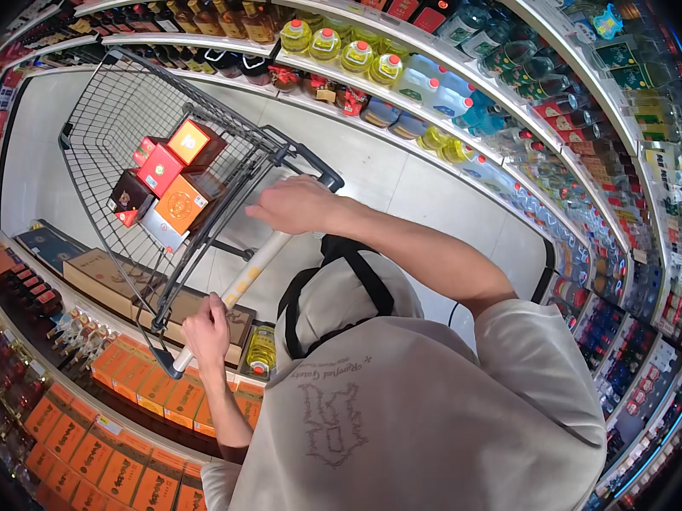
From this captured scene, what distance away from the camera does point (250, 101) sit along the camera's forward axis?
3.616 feet

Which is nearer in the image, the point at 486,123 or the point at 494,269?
the point at 494,269

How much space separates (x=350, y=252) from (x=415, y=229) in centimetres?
28.7

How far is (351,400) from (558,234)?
1755mm

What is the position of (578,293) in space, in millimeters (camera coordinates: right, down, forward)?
(1640, 262, 1237)

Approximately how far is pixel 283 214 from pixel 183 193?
39.9cm

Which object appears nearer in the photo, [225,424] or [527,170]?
[225,424]

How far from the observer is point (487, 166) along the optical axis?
3.384 ft

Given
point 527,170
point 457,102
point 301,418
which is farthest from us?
point 527,170

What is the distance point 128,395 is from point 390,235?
1033 mm

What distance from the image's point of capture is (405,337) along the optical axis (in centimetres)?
30.0

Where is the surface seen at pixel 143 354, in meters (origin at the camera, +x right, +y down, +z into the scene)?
(-0.834, 0.418, 0.815)

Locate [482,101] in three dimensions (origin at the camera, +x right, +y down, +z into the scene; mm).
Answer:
(517, -558, 728)

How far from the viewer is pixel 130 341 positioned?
0.829 metres

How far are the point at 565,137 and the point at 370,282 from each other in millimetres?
792

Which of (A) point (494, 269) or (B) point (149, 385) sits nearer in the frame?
(A) point (494, 269)

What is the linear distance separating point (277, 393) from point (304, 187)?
0.252 meters

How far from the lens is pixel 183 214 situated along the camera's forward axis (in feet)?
1.855

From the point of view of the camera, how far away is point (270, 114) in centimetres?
114.7

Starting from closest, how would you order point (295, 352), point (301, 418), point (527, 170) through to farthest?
1. point (301, 418)
2. point (295, 352)
3. point (527, 170)

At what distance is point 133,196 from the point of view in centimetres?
51.4

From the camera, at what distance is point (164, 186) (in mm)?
549

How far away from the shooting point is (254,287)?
4.832 feet
